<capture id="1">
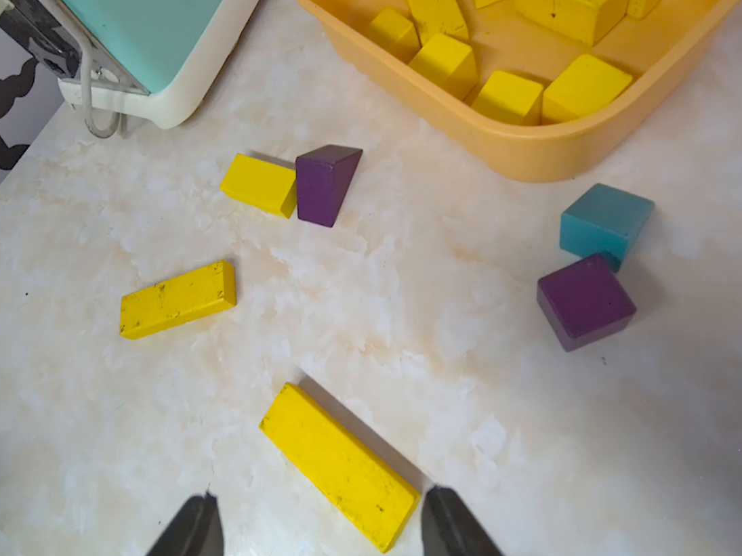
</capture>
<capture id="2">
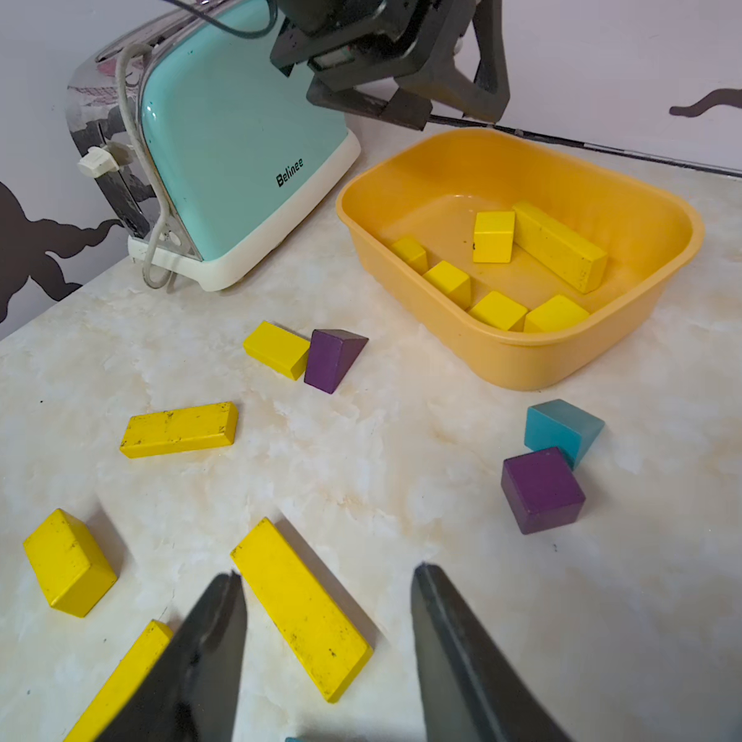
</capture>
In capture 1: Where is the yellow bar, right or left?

left

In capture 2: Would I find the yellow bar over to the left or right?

left

